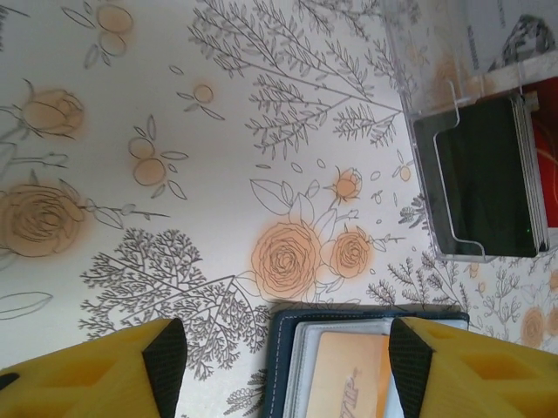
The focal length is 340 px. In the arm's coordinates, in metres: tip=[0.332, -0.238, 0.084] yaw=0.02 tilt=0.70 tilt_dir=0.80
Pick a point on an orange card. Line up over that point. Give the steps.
Orange card: at (351, 372)
Spot straight below the gripper: (208, 288)
Error right in the picture ≈ 0.074 m
Error up in the picture ≈ -0.051 m
Picture right, in the arm's axes = (cos(yaw), sin(yaw)) = (cos(0.02), sin(0.02)) = (1.000, 0.020)
Picture up, in the arm's axes = (-sin(yaw), cos(yaw)) = (-0.020, 1.000)
Move = error right × picture right + error up × picture up = 0.074 × (1.000, 0.020) + (-0.051) × (-0.020, 1.000) = (0.075, -0.050) m
Target = tip + move = (0.332, -0.238) + (0.075, -0.050) = (0.407, -0.288) m
Length of the move = √(0.075² + (-0.050)²) = 0.090 m
Lined up before moving (within 0.02 m)? 0.090 ≥ 0.02, so no
